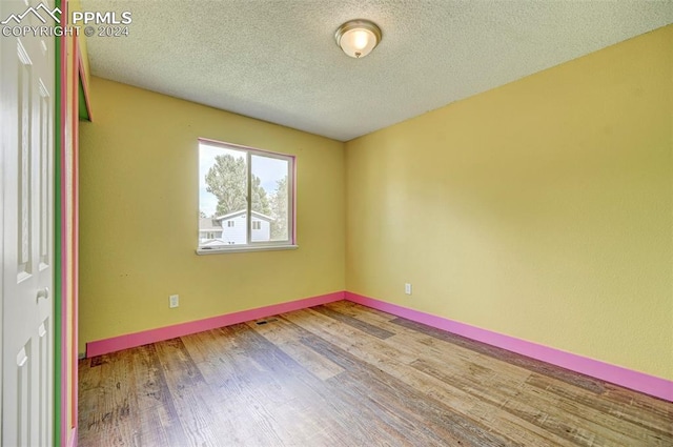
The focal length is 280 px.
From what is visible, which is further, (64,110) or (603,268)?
(603,268)

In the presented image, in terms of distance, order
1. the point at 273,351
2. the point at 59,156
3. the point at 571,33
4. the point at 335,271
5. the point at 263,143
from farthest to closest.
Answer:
the point at 335,271
the point at 263,143
the point at 273,351
the point at 571,33
the point at 59,156

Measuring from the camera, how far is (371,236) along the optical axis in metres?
3.92

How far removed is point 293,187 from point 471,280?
242cm

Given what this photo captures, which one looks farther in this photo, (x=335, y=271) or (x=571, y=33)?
(x=335, y=271)

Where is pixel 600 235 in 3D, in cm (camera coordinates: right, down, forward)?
(199, 9, 210)

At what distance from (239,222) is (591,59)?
140 inches

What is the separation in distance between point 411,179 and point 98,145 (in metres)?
3.15

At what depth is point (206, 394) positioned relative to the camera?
189 cm

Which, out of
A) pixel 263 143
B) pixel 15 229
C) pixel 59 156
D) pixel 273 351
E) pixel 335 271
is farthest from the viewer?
pixel 335 271

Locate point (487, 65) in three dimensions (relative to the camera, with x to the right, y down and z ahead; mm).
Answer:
(1226, -1282, 2277)

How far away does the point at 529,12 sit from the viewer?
172 cm

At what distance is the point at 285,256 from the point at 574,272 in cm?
294

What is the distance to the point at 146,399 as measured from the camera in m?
1.84

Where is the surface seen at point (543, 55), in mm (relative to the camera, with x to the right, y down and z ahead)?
(1580, -1286, 2143)

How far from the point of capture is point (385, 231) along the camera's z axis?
372 cm

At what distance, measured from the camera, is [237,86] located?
2.61 meters

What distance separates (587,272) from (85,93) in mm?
3897

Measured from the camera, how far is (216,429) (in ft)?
5.21

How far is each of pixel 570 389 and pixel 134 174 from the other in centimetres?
393

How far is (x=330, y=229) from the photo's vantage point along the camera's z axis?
4.18m

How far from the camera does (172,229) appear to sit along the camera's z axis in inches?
111

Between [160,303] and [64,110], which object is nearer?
[64,110]
